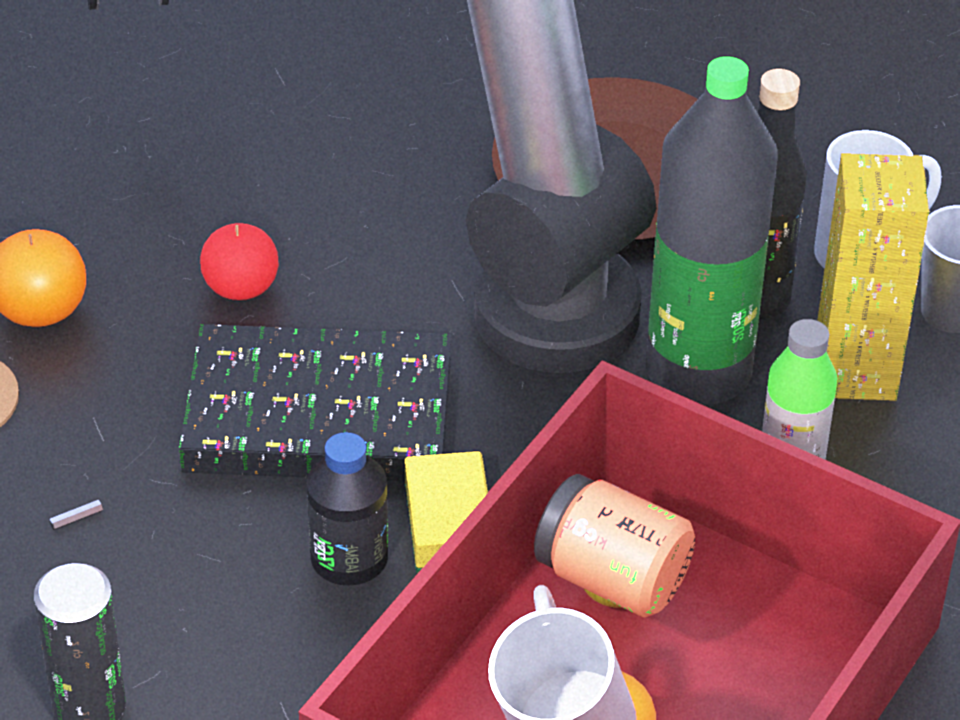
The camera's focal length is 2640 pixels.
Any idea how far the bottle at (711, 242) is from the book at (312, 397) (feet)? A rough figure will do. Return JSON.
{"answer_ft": 1}
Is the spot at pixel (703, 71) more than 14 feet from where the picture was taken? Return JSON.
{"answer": false}
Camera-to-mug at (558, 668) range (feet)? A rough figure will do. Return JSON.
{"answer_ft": 6}
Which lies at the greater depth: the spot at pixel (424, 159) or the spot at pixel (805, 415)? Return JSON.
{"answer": "spot at pixel (424, 159)"}
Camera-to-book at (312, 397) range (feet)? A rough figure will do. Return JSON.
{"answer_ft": 7}
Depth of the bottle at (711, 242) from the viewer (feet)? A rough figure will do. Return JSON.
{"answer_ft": 7}
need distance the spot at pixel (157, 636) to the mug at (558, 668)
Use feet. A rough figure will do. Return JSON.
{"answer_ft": 1}
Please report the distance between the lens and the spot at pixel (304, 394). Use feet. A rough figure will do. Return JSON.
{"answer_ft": 7}
